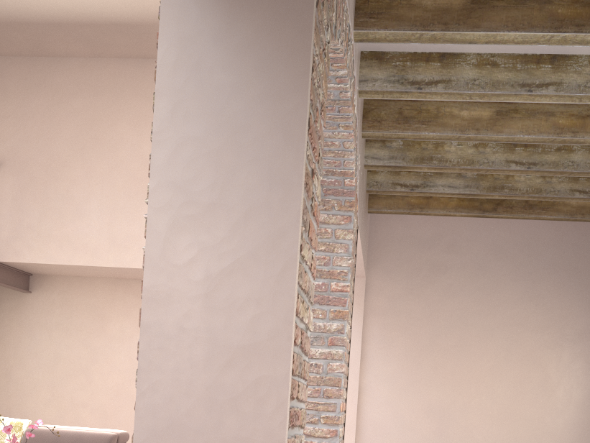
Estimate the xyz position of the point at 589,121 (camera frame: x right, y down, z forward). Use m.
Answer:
(1.69, -0.56, 3.97)

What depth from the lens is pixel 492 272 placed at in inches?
237

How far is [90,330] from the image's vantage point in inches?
280

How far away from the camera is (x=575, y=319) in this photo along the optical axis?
582 cm

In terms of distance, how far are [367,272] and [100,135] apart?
9.64ft

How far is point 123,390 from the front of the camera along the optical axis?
6896 mm

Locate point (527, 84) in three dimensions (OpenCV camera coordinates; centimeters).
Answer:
(116, -66, 351)

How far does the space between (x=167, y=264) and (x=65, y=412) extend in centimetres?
600

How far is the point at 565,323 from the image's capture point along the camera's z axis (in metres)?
5.83

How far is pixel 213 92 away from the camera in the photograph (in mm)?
1766

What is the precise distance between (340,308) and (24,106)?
4.65m

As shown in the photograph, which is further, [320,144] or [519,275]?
[519,275]

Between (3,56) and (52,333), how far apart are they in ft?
9.04

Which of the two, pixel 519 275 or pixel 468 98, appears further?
pixel 519 275

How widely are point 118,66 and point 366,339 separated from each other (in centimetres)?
359

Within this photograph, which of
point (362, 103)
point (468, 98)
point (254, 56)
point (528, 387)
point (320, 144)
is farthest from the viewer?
point (528, 387)

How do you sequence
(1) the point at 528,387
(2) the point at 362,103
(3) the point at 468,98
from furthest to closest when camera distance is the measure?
(1) the point at 528,387 → (2) the point at 362,103 → (3) the point at 468,98

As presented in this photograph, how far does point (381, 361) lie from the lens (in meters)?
5.96

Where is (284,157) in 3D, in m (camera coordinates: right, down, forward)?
(-0.02, -0.15, 1.70)

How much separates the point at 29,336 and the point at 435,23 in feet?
19.0

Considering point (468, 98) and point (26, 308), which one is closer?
point (468, 98)

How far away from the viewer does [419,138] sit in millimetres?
4153

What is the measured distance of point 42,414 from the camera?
695 cm
